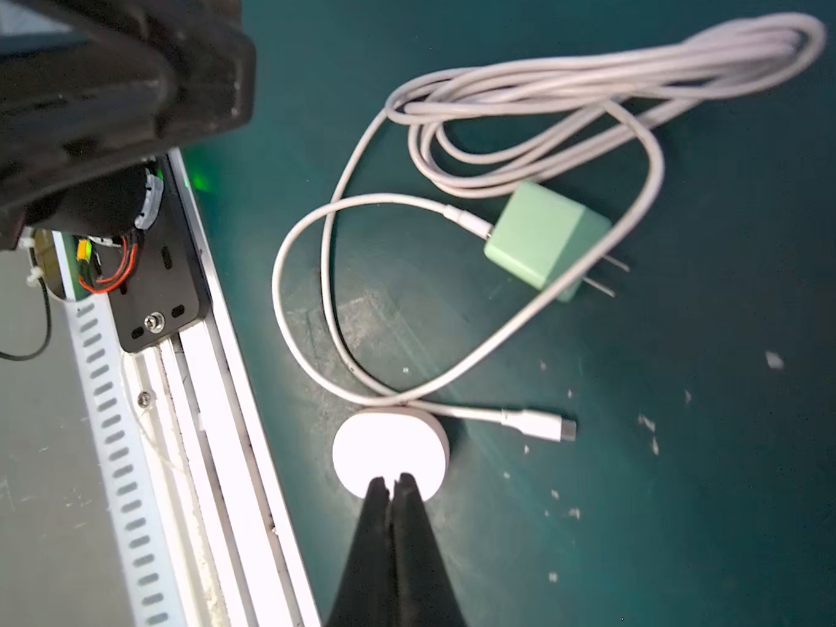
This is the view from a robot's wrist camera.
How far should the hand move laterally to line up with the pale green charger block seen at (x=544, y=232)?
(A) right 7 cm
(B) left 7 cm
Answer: A
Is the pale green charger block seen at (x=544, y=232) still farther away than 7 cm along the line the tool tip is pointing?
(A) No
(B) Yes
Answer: B
